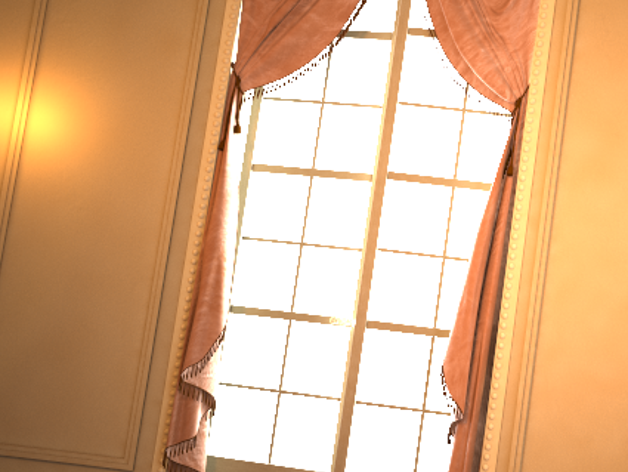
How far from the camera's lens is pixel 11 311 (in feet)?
18.4

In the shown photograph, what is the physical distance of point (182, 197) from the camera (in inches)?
221

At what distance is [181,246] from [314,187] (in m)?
0.61

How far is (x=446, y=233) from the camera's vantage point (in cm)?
539

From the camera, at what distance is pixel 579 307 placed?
4845 mm

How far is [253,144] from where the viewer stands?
19.1ft

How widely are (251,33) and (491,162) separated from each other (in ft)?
3.79

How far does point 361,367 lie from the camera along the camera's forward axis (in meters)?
5.40

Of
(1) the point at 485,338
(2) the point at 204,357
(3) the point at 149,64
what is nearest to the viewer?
(1) the point at 485,338

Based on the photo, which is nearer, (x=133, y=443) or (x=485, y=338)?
(x=485, y=338)

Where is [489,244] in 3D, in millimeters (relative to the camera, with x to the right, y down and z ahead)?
(692, 35, 5161)

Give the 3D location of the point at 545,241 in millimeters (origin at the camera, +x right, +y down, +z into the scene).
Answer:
(883, 23, 4965)

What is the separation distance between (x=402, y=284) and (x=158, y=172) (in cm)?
113

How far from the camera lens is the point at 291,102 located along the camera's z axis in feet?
19.1

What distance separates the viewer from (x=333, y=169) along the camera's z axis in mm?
5695

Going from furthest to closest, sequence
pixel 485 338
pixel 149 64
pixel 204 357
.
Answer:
pixel 149 64 > pixel 204 357 > pixel 485 338

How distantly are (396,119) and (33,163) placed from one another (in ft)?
4.94

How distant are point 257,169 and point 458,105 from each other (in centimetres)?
95

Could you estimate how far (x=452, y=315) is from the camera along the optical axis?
211 inches

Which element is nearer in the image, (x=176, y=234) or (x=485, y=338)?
(x=485, y=338)

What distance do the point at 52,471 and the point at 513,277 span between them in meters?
2.03

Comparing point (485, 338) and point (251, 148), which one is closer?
point (485, 338)

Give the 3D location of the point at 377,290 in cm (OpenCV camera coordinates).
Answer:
(26, 23, 543)
